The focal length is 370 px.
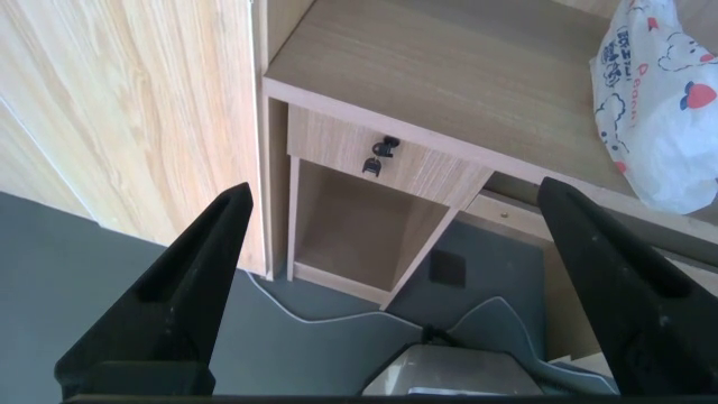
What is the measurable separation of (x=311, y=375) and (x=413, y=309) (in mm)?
300

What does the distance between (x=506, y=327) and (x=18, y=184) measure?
1.19 metres

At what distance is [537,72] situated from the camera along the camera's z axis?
1.726 ft

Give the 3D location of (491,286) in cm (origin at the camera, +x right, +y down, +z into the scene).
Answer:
(38.3, 22.2, 103.1)

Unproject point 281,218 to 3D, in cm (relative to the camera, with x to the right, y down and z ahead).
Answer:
(-13.7, 2.0, 68.3)

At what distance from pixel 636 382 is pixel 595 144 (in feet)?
1.52

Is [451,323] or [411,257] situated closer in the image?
[411,257]

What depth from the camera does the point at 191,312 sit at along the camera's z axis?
8.6cm

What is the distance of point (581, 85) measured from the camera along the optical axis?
53.2cm

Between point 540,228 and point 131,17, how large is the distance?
0.56 m

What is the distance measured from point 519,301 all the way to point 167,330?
1095 mm

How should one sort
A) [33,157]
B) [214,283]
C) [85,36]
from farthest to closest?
[33,157] > [85,36] > [214,283]

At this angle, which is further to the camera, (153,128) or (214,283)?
(153,128)

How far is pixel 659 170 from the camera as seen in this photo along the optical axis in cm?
37.9

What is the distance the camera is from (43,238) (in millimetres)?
816

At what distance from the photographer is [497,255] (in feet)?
3.61

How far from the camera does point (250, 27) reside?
14.32 inches

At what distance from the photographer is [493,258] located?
108.6 cm

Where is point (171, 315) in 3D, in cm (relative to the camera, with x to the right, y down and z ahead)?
(-3.9, 2.3, 7.8)

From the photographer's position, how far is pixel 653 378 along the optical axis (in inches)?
3.07

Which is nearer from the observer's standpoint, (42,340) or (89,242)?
(42,340)

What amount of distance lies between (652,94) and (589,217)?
15.31 inches

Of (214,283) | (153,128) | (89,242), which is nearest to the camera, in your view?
(214,283)
